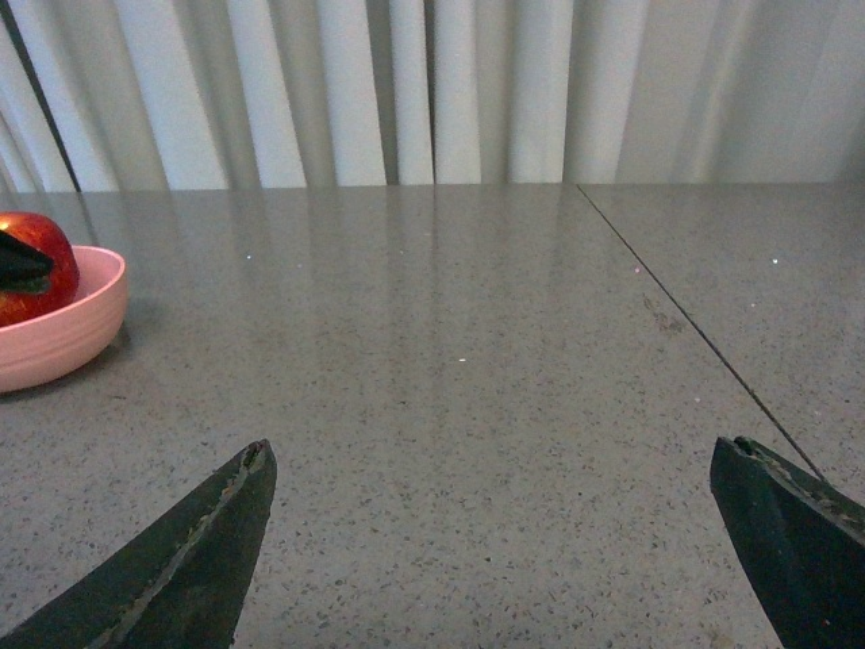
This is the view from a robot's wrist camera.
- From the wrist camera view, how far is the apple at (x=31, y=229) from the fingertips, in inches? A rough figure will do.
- approximately 14in
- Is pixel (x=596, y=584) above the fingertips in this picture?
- no
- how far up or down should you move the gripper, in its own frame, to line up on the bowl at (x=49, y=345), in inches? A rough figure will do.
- 3in down
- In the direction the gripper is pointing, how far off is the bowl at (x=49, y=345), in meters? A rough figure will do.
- approximately 0.17m
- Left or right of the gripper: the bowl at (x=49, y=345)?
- left
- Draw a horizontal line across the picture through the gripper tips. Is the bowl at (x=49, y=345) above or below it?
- above
